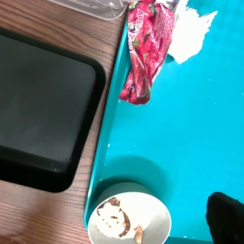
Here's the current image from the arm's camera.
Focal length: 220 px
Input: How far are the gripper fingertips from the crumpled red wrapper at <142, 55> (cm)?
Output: About 21.6 centimeters.
